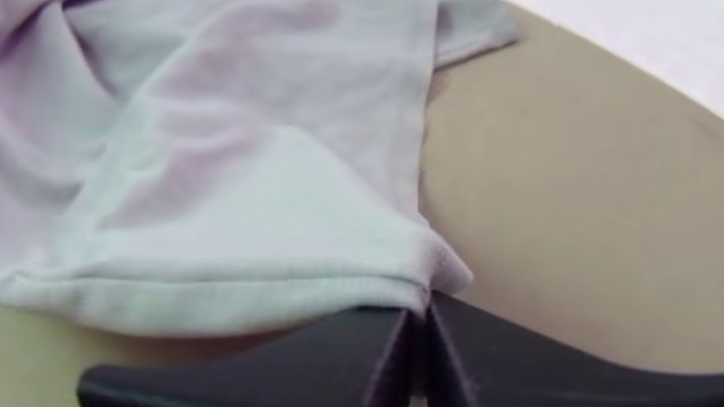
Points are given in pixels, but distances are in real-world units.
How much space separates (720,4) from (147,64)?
16.91 inches

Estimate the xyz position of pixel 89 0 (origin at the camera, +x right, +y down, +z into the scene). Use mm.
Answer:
(-226, -158, 322)

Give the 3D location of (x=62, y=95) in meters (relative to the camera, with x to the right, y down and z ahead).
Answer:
(-0.181, -0.061, 0.244)

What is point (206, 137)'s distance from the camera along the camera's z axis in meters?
0.196

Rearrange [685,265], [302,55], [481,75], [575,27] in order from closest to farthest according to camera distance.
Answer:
[685,265] < [302,55] < [481,75] < [575,27]

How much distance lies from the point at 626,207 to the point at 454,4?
202 millimetres

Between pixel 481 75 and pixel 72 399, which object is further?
pixel 481 75

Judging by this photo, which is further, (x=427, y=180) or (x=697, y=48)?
(x=697, y=48)

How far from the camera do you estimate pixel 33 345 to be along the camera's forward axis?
0.164m

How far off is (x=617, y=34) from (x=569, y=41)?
0.053 meters

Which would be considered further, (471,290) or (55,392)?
(471,290)

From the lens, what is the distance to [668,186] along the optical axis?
0.859ft

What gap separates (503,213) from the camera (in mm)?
236

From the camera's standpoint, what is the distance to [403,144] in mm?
258

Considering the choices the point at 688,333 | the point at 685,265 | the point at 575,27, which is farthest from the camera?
the point at 575,27

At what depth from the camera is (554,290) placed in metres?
0.208

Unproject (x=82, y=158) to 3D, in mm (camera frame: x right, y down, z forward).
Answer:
(-139, -20, 210)

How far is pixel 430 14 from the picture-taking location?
33.3cm

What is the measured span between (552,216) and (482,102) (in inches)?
3.72

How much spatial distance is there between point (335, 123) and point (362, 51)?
7.3 centimetres

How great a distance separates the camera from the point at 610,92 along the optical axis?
32.3cm

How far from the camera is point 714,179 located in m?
0.272

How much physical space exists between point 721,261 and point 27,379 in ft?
1.172
